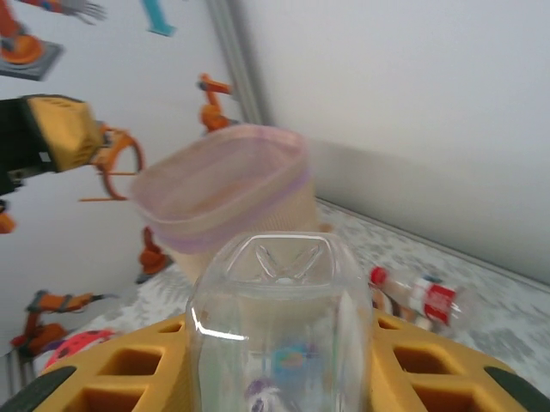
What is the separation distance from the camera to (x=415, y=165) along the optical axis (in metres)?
0.65

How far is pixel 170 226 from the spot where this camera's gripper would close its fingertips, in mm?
342

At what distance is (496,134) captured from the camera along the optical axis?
51.0 cm

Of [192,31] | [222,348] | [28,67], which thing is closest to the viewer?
[222,348]

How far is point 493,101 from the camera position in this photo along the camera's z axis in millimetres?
488

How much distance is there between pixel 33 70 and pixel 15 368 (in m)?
0.59

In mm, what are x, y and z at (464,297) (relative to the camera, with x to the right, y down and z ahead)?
(271, 132, 482)

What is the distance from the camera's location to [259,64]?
0.87 metres

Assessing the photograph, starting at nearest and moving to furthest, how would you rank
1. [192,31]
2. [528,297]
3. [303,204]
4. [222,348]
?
1. [222,348]
2. [303,204]
3. [528,297]
4. [192,31]

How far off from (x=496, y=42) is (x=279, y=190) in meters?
0.35

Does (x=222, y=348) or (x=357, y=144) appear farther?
(x=357, y=144)

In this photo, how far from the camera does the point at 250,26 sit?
0.81 metres

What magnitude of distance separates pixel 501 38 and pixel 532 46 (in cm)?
3.8

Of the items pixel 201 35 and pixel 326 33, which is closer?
pixel 326 33

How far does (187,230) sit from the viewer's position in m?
0.40

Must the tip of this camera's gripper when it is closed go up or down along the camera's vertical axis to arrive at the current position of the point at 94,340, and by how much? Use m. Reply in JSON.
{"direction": "down", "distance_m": 0.197}

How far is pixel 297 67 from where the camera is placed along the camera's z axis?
0.76 metres

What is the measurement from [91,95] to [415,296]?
0.71m

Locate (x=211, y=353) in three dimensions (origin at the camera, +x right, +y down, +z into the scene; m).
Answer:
(-0.014, 0.031, 0.071)

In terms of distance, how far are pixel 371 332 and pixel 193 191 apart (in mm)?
571

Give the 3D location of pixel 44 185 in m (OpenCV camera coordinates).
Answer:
(-0.464, -0.039, 0.673)

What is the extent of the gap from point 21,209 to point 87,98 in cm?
25.6

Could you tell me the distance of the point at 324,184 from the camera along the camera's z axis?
2.988 feet

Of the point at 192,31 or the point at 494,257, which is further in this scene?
the point at 192,31

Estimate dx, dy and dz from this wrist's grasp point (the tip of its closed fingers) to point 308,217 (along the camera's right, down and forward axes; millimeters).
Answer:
(46, -16, 402)

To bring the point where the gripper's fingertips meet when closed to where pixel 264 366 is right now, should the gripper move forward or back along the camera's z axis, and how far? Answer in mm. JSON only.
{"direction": "back", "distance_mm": 25}

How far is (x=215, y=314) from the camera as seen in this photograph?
0.07 metres
